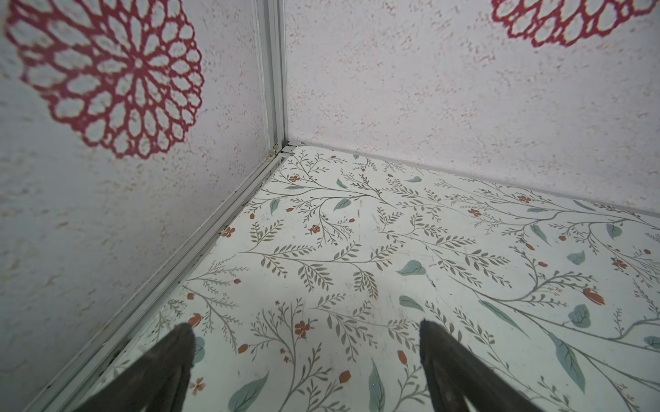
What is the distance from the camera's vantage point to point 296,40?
0.40 metres

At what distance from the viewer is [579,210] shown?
322 millimetres

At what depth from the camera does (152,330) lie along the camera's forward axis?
203 millimetres

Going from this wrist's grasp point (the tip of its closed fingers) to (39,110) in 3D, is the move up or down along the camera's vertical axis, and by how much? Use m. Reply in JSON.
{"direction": "up", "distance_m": 0.116}

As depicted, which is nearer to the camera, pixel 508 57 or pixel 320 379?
pixel 320 379

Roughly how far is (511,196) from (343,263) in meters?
0.29

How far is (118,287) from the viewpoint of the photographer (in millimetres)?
256

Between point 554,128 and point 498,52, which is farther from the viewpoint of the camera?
point 554,128

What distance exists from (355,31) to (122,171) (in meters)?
0.36

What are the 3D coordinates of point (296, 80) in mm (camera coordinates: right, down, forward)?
(-27, -218, 432)

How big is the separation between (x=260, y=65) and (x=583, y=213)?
525mm

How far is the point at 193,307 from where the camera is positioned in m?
0.22

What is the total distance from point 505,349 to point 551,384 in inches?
1.21

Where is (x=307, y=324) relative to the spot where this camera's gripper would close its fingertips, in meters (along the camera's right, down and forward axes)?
(-0.002, 0.051, 0.113)

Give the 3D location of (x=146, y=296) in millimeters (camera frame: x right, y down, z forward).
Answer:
(-188, 100, 265)

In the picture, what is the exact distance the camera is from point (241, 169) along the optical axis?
417 mm

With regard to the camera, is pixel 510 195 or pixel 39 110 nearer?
pixel 39 110

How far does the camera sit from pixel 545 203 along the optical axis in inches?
13.04

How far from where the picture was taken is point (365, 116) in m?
0.43

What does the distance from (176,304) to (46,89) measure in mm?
189

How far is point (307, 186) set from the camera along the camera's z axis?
14.07 inches

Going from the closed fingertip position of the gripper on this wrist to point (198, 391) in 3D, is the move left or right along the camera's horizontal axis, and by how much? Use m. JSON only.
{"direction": "left", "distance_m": 0.082}

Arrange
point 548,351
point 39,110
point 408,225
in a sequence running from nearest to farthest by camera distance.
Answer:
point 39,110 → point 548,351 → point 408,225

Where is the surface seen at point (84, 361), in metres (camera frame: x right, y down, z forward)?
(-0.214, 0.140, 0.218)

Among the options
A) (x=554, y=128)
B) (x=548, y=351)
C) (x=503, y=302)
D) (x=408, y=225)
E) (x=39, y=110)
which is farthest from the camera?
(x=554, y=128)

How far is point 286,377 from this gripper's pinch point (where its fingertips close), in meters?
0.12

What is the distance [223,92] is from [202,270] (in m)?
0.24
